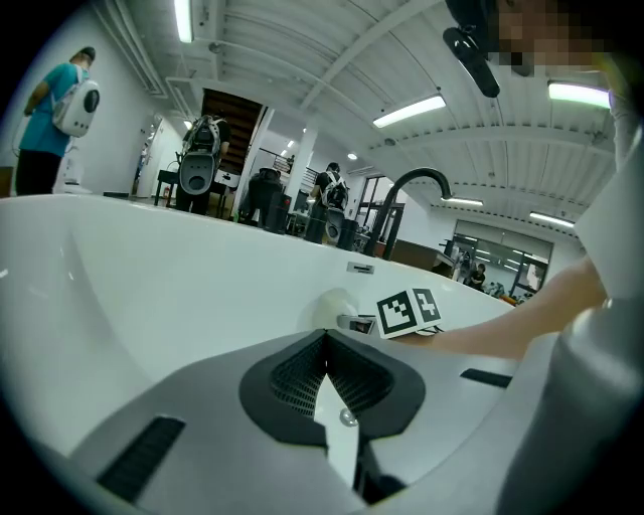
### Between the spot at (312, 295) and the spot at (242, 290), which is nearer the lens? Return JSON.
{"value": "spot at (242, 290)"}

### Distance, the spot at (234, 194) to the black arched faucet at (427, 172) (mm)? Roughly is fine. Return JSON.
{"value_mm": 2896}

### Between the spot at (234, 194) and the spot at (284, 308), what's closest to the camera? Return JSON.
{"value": "spot at (284, 308)"}

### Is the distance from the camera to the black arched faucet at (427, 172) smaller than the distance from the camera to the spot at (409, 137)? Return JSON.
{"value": true}

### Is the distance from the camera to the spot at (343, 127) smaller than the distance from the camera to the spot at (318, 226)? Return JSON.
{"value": false}

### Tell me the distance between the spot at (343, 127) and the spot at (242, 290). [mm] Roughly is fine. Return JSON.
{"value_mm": 3631}

